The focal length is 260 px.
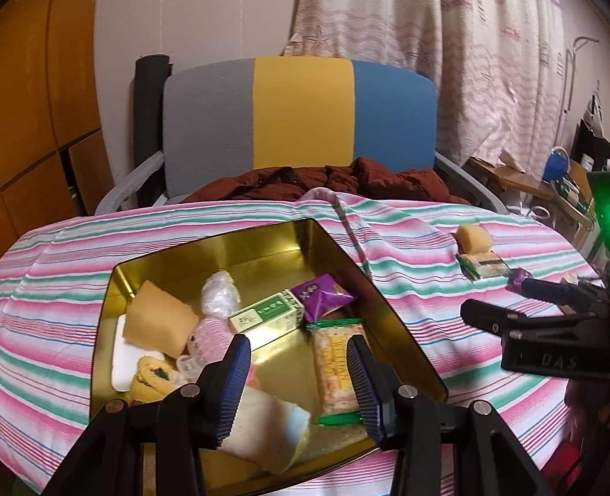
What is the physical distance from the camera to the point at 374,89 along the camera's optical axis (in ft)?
2.833

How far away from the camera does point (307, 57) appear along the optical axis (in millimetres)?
822

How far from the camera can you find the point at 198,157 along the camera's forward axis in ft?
3.035

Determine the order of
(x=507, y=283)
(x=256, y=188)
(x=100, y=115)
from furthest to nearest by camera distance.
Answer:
(x=100, y=115) > (x=256, y=188) > (x=507, y=283)

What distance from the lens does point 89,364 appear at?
0.203 metres

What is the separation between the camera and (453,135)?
0.947 meters

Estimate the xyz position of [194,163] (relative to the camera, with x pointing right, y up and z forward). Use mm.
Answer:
(-432, 341, 934)

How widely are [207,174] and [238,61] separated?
474 millimetres

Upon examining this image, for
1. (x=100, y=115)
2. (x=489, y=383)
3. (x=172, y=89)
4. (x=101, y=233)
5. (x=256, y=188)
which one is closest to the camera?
(x=489, y=383)

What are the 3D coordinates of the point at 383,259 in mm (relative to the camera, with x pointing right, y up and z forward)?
(110, -14, 354)

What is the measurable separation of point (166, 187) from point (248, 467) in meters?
1.102

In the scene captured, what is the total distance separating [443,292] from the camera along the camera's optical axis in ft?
1.068

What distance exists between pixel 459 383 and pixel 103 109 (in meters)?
1.691

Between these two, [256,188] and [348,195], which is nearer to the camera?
[348,195]

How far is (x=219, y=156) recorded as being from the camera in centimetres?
93.0

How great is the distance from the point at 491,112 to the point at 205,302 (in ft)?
4.422

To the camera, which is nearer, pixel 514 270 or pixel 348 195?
pixel 514 270

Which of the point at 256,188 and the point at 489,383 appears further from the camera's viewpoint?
the point at 256,188

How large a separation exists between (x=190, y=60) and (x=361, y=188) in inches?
38.54

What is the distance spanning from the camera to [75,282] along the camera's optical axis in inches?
12.09

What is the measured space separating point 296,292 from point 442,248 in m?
0.279

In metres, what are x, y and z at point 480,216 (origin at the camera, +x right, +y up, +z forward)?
(0.408, 0.082, 0.509)

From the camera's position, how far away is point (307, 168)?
949mm
